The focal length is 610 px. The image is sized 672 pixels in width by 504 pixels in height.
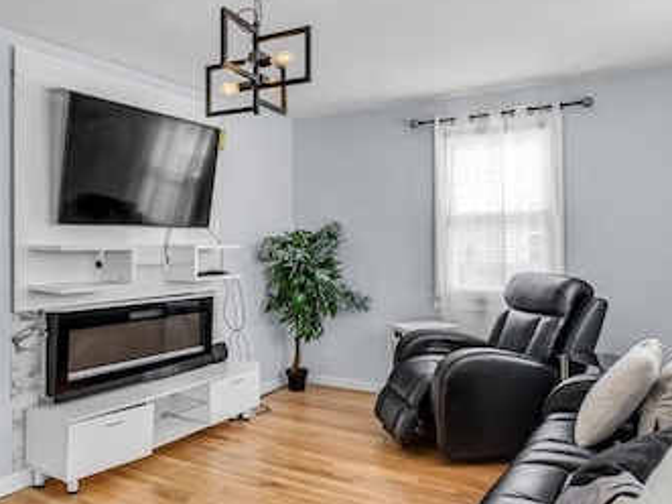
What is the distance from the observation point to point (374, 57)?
375cm

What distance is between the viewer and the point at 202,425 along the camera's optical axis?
3.95m

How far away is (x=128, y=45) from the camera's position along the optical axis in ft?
11.1

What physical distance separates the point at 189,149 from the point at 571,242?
276 centimetres

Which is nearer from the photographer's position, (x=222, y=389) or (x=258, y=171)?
(x=222, y=389)

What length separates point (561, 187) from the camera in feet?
14.6

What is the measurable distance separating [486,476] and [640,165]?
235cm

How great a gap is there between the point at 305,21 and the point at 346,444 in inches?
99.4

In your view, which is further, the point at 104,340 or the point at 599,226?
the point at 599,226

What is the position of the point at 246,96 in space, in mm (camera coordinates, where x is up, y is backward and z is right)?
(1181, -4554, -687)

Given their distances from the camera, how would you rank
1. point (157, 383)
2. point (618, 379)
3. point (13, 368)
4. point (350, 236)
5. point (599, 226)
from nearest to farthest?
1. point (618, 379)
2. point (13, 368)
3. point (157, 383)
4. point (599, 226)
5. point (350, 236)

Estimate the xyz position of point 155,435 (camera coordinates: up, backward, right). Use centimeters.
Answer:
(-112, -372, -111)

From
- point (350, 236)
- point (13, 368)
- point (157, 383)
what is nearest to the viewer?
point (13, 368)

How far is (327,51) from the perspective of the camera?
357cm

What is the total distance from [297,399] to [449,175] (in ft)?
7.07

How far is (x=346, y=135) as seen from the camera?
5340 mm

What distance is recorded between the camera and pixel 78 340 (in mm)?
3307

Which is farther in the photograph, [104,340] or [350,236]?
[350,236]

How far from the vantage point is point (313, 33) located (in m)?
3.26

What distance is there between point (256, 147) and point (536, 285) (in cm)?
246

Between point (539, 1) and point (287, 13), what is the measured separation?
120 cm

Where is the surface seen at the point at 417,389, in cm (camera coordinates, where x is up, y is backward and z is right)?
(-80, -371, 47)

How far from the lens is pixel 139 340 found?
147 inches
